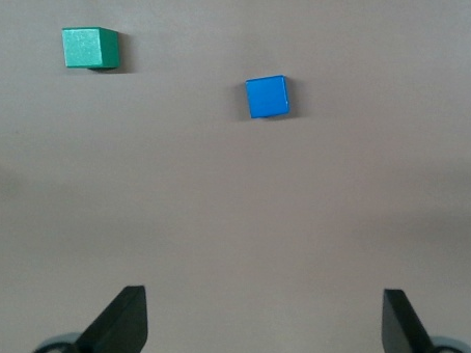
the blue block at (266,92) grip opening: 5.0 centimetres
